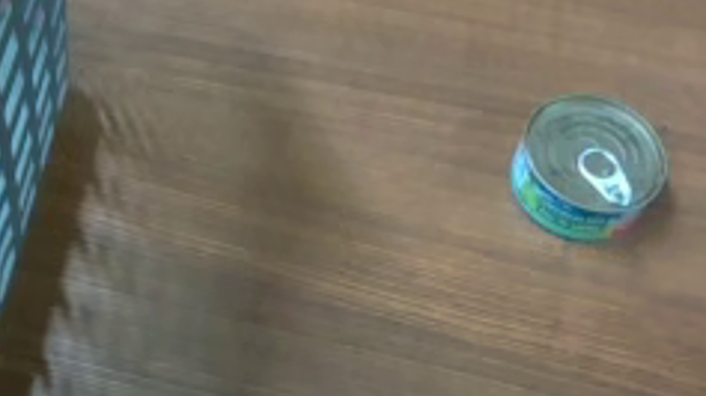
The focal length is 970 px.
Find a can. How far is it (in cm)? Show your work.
Pixel: (591, 156)
Edges: (525, 137), (653, 201)
Size in the image = sqrt((653 - 525)^2 + (201 - 137)^2) = 143 px
Physical size: about 7.2 cm
Depth = focal length * physical size / size in the image = 970 * 7.2 / 143 = 48.8 cm
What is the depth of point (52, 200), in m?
0.53
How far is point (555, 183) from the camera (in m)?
0.50
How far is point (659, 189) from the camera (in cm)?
53.5
